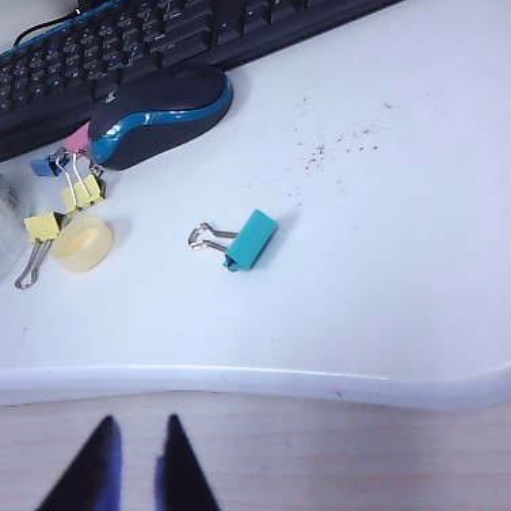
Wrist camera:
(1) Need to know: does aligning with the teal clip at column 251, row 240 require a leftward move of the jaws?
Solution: No
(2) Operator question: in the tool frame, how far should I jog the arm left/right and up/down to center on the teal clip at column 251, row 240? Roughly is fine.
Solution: 3 centimetres right, 8 centimetres down
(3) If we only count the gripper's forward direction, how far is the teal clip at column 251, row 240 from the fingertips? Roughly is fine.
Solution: Approx. 15 centimetres
